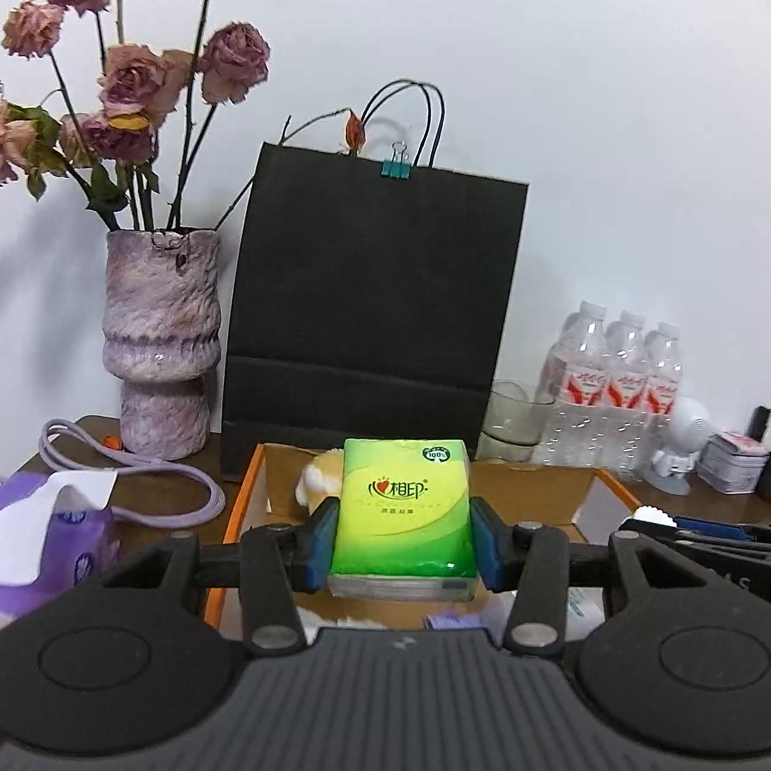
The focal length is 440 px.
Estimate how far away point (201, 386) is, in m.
0.451
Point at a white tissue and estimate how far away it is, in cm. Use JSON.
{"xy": [64, 496], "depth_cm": 19.6}
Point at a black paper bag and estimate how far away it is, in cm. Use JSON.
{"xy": [373, 284], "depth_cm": 39.3}
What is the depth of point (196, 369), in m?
0.406
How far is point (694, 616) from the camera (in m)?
0.055
